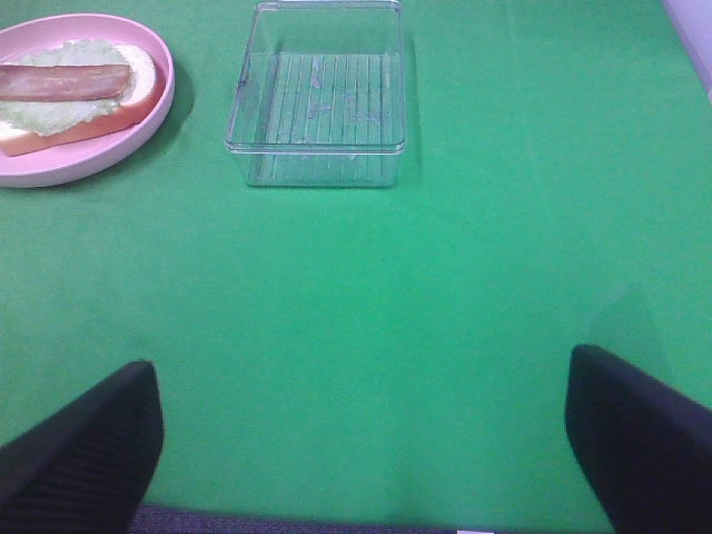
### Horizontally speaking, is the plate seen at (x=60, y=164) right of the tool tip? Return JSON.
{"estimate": false}

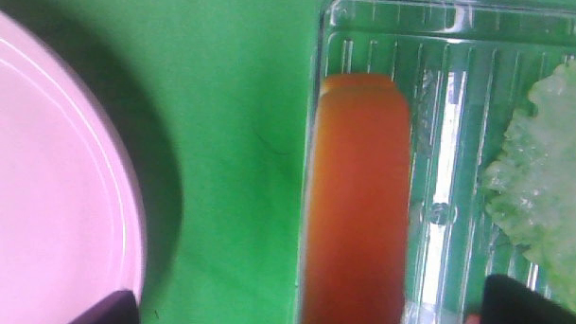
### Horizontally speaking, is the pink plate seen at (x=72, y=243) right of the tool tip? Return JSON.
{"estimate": false}

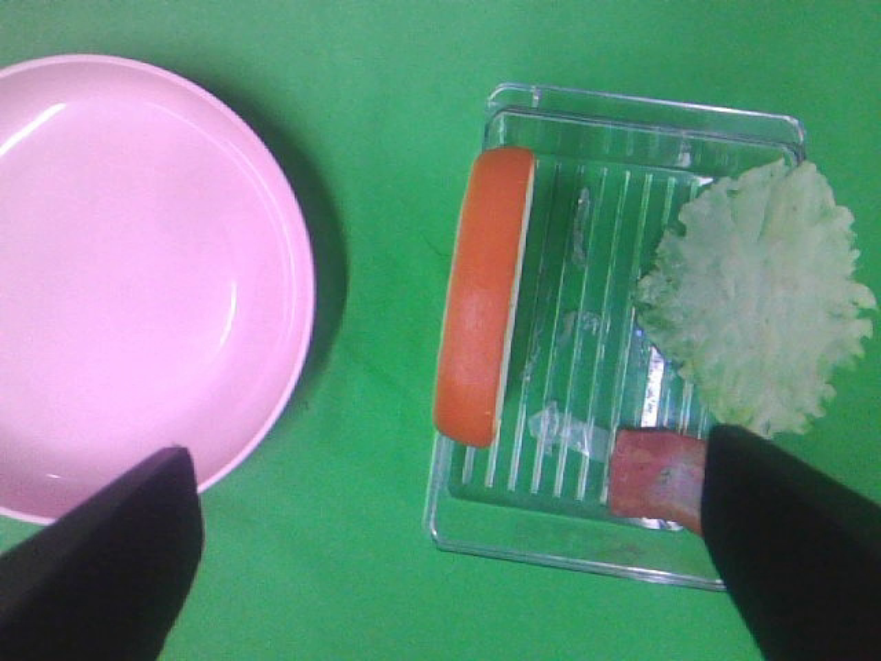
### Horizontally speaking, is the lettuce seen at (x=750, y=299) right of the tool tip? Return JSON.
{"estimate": true}

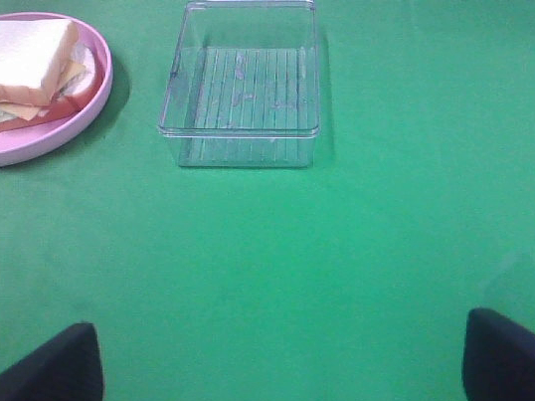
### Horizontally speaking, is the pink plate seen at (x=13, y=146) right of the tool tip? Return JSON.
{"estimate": false}

